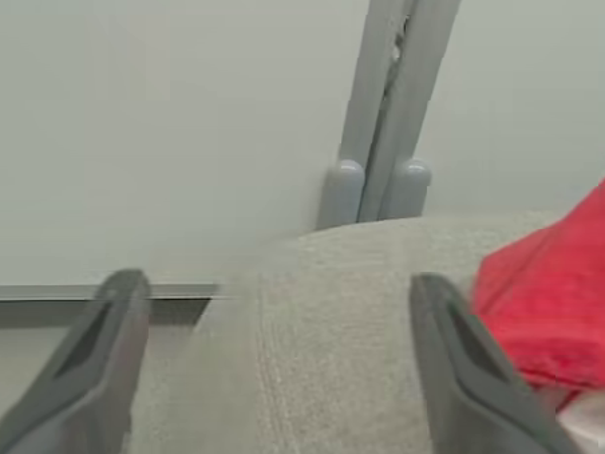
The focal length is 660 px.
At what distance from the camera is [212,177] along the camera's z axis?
0.633 m

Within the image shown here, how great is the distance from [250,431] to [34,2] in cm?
39.6

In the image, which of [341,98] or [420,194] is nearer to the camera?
[341,98]

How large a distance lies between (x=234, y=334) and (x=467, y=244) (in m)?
0.131

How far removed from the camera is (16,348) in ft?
2.266

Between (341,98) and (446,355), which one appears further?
(341,98)

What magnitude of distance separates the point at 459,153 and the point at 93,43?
37.0 centimetres

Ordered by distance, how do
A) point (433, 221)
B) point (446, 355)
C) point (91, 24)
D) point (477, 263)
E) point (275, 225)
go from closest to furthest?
point (446, 355) < point (477, 263) < point (433, 221) < point (91, 24) < point (275, 225)

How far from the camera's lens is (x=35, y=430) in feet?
0.250

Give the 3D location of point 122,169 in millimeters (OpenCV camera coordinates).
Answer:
(-169, -54, 607)

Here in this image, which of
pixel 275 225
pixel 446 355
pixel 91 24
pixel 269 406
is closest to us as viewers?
pixel 446 355

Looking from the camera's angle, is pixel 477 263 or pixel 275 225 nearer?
pixel 477 263

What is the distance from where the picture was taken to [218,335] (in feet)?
1.119

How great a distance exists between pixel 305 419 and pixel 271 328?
0.058 metres

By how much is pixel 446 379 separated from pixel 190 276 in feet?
2.053

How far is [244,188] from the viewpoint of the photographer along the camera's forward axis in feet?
2.125

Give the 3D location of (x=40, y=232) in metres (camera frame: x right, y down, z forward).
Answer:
(-0.257, 0.006, 0.627)

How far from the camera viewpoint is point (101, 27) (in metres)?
0.528

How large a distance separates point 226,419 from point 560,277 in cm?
16.0

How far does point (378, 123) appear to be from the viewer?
648 mm

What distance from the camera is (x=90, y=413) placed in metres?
0.082

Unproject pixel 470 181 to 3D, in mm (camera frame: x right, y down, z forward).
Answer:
(175, -47, 703)

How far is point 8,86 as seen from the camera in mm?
538
